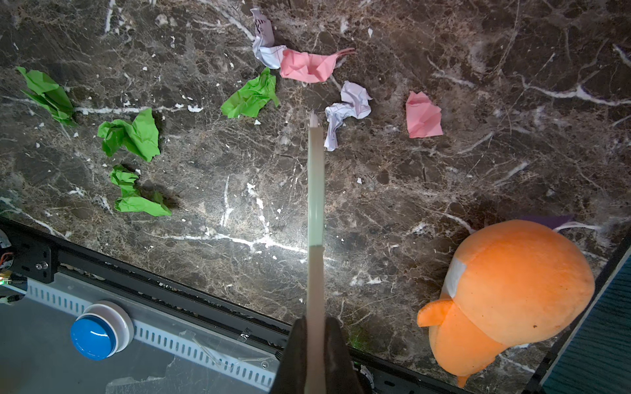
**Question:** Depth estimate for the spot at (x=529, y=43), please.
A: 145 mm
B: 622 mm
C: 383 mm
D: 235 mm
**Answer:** D: 235 mm

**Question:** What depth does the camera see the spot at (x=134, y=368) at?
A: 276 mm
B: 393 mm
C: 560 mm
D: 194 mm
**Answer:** B: 393 mm

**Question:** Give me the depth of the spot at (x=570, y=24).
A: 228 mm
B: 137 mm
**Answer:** A: 228 mm

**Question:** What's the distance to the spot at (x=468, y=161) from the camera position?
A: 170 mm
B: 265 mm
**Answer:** B: 265 mm

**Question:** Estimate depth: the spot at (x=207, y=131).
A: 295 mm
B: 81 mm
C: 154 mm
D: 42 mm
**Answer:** A: 295 mm

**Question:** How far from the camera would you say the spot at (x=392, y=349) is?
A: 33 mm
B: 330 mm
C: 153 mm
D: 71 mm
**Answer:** B: 330 mm

